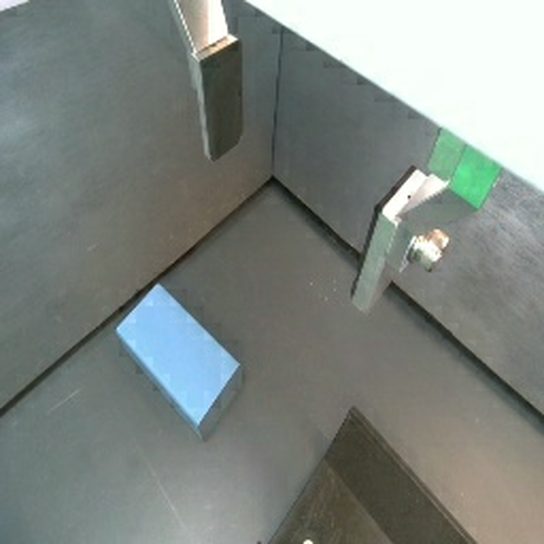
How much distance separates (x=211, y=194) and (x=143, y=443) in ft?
0.65

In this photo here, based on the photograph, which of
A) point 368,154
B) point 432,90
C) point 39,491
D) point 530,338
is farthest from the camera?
point 368,154

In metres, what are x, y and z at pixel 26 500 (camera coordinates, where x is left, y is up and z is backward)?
(0.182, -0.130, -0.252)

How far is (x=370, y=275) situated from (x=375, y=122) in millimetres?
262

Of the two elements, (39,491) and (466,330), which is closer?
(39,491)

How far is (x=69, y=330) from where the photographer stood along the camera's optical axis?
0.30m

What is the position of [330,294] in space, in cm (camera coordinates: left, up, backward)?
(-6.6, -1.5, -34.1)

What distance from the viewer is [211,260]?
0.36 metres

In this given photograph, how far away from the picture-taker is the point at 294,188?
0.40m

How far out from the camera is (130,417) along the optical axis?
281mm

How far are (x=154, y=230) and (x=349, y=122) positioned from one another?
22.6 cm

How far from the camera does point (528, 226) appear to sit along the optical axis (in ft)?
0.93

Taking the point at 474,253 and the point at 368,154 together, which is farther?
the point at 368,154

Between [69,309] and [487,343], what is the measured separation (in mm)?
378

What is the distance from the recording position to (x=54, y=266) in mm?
293

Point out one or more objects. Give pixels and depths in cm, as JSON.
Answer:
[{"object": "block", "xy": [177, 358], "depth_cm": 27.3}]

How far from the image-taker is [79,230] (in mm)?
301

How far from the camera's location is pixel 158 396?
290mm
